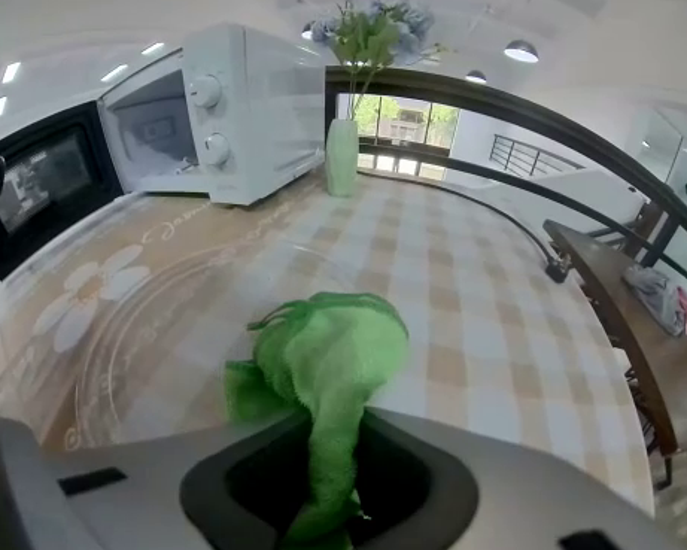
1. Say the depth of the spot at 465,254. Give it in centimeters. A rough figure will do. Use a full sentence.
Looking through the camera, the spot at 465,254 is about 27 cm away.
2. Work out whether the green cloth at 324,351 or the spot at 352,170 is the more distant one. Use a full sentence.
Depth comparison of the green cloth at 324,351 and the spot at 352,170: the farther is the spot at 352,170.
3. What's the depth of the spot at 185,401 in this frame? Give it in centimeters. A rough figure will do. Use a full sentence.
Along the camera's viewing axis, the spot at 185,401 is 11 cm out.
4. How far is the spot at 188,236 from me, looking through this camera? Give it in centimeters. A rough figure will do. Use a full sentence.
From the lens, the spot at 188,236 is about 27 cm away.
